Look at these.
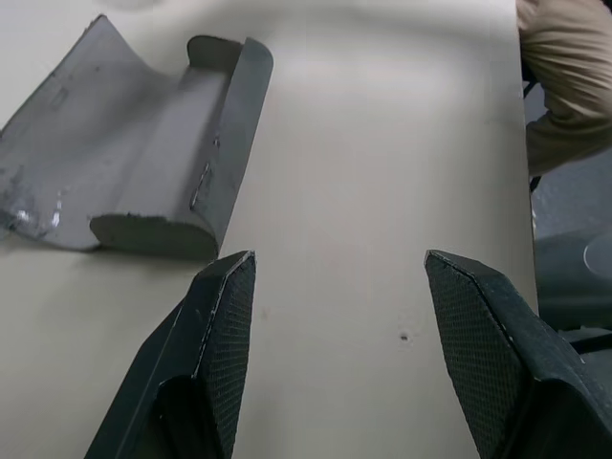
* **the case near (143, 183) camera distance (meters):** 0.211
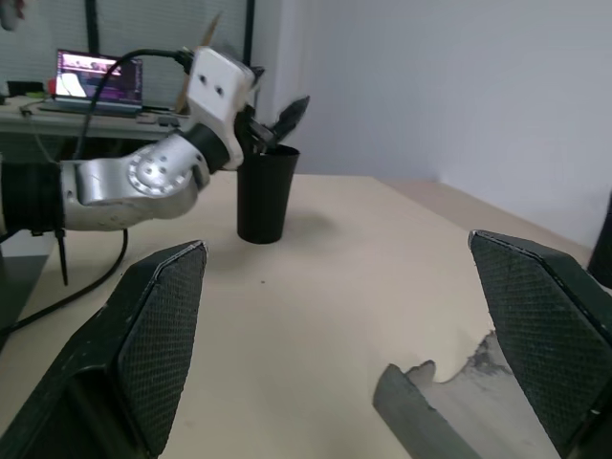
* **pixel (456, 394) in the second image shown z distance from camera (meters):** 0.274
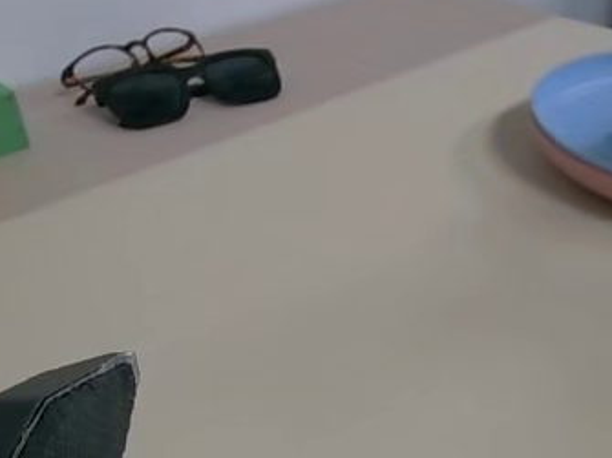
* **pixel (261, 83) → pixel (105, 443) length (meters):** 0.493
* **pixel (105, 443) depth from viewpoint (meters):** 0.087
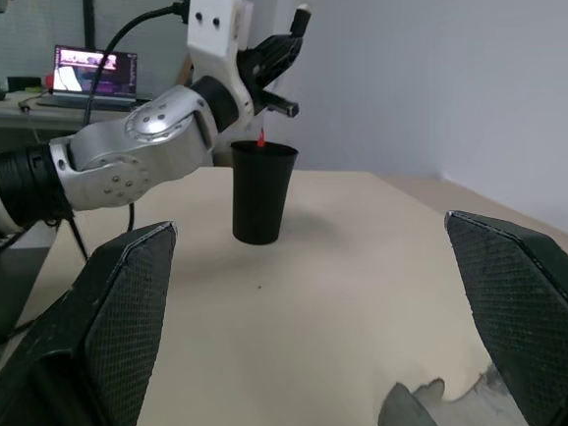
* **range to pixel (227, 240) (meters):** 0.470
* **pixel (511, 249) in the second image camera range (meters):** 0.081
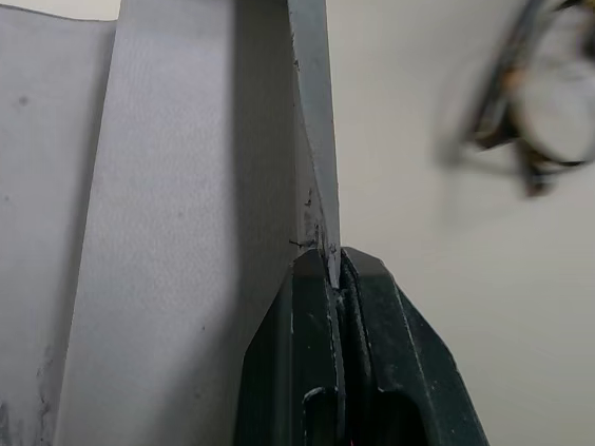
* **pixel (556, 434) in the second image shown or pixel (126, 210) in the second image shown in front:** pixel (556, 434) in the second image shown
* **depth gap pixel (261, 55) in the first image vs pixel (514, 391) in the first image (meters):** 0.166
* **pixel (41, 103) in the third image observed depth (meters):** 0.579
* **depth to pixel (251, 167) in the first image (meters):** 0.218
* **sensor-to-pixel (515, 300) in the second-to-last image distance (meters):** 0.075
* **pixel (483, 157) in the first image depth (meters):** 0.226
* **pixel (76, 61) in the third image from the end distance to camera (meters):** 0.583
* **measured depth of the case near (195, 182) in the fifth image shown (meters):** 0.110
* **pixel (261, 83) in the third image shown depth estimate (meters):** 0.561
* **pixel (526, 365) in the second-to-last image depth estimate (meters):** 0.072
